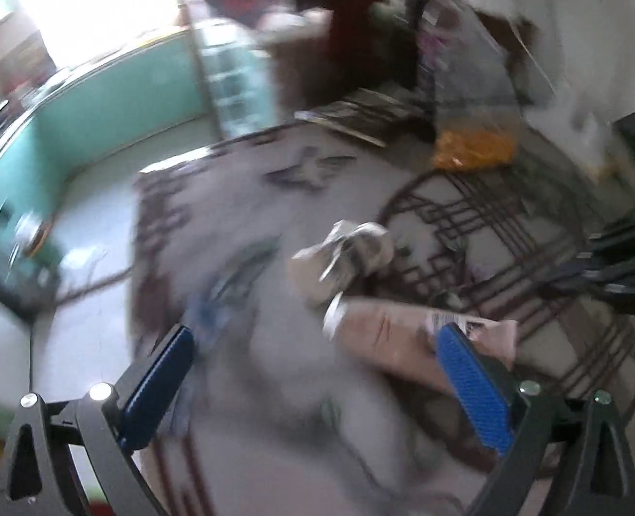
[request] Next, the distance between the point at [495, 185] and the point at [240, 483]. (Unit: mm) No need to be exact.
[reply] 457
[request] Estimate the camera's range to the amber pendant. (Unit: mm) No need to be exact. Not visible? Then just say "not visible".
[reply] not visible
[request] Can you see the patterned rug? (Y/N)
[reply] Y
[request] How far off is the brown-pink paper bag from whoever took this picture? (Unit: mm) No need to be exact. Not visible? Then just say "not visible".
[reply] 211
